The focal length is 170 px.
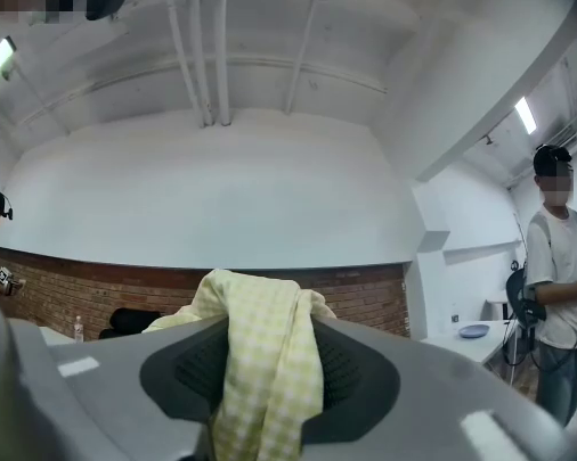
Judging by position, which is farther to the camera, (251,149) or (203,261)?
(251,149)

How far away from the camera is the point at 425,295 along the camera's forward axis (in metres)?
1.210

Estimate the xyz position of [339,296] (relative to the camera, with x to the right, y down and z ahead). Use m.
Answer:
(0.396, 0.509, 1.264)

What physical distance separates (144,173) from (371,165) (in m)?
2.109

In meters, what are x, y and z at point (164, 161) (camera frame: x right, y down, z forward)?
(-1.041, -0.599, 1.194)

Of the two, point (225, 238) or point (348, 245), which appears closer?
point (225, 238)

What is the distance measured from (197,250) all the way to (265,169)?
819 millimetres

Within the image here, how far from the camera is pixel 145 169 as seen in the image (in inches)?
44.70

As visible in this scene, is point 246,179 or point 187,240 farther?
point 246,179

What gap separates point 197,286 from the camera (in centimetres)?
107.5

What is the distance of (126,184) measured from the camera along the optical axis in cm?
105.6

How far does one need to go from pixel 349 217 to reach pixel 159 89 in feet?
7.300

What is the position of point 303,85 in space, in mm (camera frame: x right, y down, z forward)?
(177, -1445, 1426)

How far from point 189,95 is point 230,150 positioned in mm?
598

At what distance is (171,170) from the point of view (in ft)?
3.868

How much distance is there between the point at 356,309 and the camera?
1.259 meters

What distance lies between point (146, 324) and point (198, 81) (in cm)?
181.7

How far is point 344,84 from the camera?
1.424 meters

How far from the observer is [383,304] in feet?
4.328

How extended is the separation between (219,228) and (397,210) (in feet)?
5.095

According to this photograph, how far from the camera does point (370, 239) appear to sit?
1.328m
